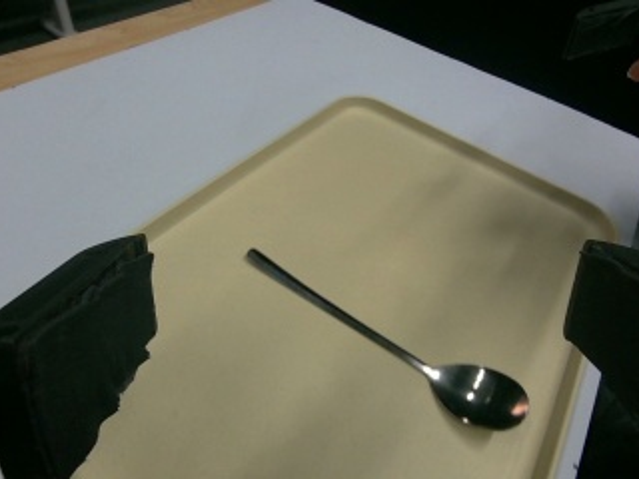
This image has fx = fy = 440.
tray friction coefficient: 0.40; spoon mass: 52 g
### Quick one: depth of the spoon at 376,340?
0.258 m

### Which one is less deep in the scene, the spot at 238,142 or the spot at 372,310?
the spot at 372,310

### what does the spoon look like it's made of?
the spoon looks like it's made of shiny metal.

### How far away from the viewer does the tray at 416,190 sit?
0.359 m

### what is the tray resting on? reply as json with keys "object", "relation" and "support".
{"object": "tray", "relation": "on", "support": "white table"}

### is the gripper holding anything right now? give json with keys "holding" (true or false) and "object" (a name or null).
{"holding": false, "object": null}

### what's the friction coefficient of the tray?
the tray's friction coefficient is 0.40.

